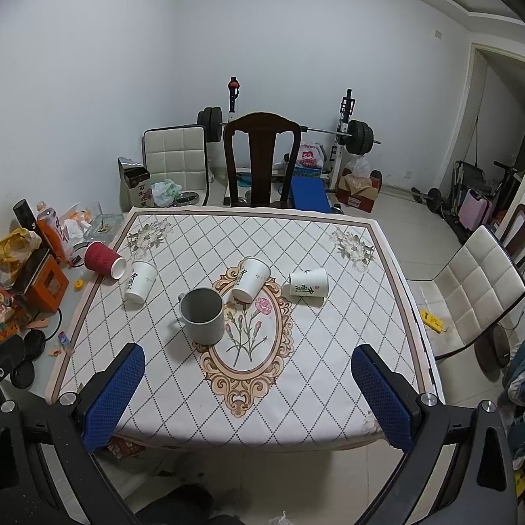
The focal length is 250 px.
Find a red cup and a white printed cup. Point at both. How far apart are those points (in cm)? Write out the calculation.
Red cup: at (99, 259), depth: about 59.2 cm
White printed cup: at (254, 274), depth: about 57.6 cm
Difference in the image plane: about 41.8 cm
Depth difference = 59.2 - 57.6 = 1.6 cm
Straight-line distance = sqrt(difference in the image plane^2 + depth difference^2) = sqrt(41.8^2 + 1.6^2) = 41.8 cm
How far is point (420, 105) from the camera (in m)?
1.67
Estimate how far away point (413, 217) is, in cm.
222.6
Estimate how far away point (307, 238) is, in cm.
75.6
